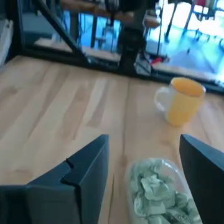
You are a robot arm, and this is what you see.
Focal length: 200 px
Input: Calculate the gripper-frame translation, excluding approach, that aligns the gripper with the tub near x=157, y=186. Report lengths in cm.
Output: Right by 3.0 cm / down by 15.3 cm
Input: Compute the distance from the fingertips to the mug near x=182, y=101. Report lengths in cm.
Output: Approx. 37.0 cm
Input: How far must you still advance to be level with the tub near x=157, y=186 (cm)?
Output: Approx. 14.7 cm
